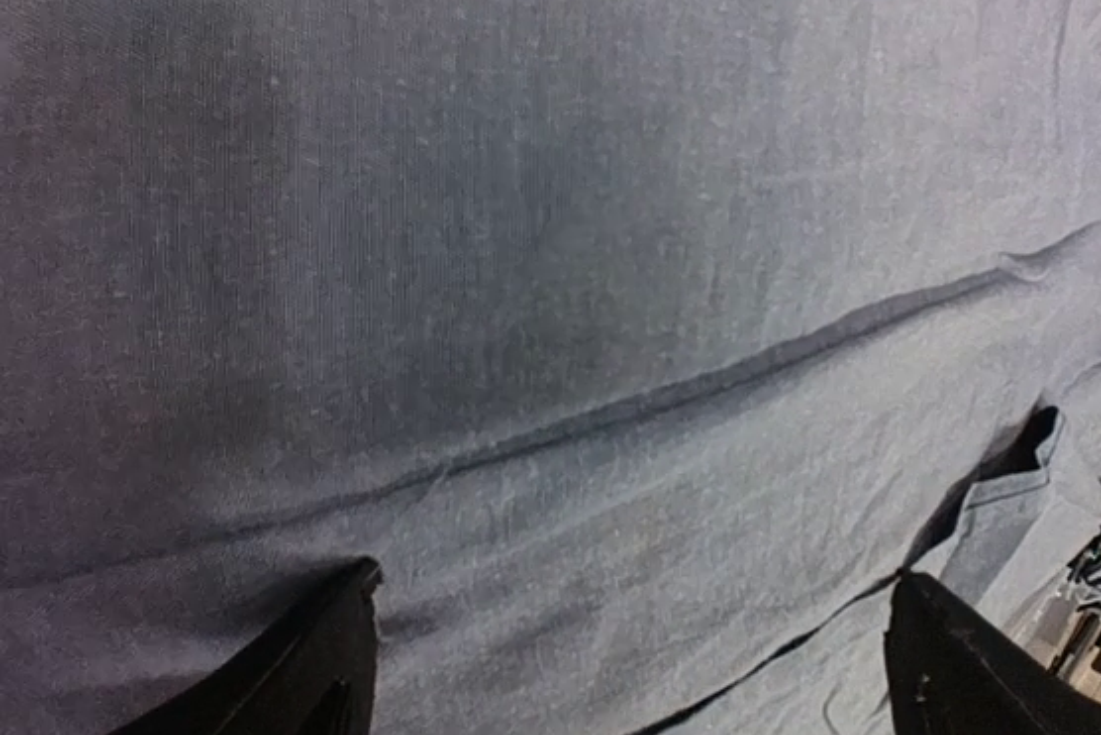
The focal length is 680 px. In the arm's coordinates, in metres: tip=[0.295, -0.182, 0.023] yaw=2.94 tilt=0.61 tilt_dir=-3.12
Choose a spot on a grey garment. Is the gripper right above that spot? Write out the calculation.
Grey garment: pixel (557, 212)
Going straight down, the gripper lands at: (555, 536)
Offset right in the image ≈ 0.005 m
Offset up in the image ≈ 0.056 m
Image right, in the arm's axes = (cos(yaw), sin(yaw)) = (cos(2.94), sin(2.94)) = (-0.980, 0.200)
Image up, in the arm's axes = (-sin(yaw), cos(yaw)) = (-0.200, -0.980)
Move = offset right × image right + offset up × image up = 0.005 × (-0.980, 0.200) + 0.056 × (-0.200, -0.980) = (-0.016, -0.054) m
Target = tip + move = (0.295, -0.182) + (-0.016, -0.054) = (0.279, -0.236) m
Distance to move = √((-0.016)² + (-0.054)²) = 0.056 m
Lined up (within 0.02 m)? 0.056 ≥ 0.02, so no
